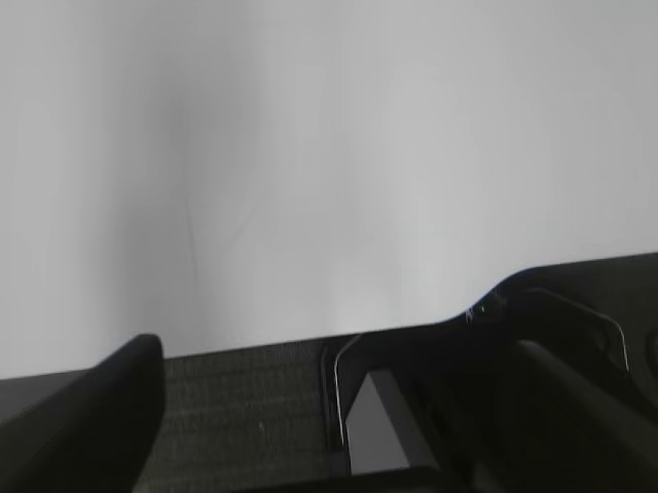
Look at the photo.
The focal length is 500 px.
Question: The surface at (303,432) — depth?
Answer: I'd say 41.4 inches.

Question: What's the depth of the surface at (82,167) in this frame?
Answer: 11.0 inches, roughly.

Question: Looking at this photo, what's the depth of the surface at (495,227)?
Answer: Approximately 11.4 inches.

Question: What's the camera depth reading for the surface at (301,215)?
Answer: 11.2 inches.

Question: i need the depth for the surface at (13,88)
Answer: Roughly 10.9 inches.

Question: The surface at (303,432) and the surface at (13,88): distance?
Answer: I get 36.5 inches.

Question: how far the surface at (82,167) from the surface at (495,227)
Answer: My estimate is 9.1 inches.

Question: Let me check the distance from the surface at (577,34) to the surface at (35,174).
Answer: Close to 12.4 inches.

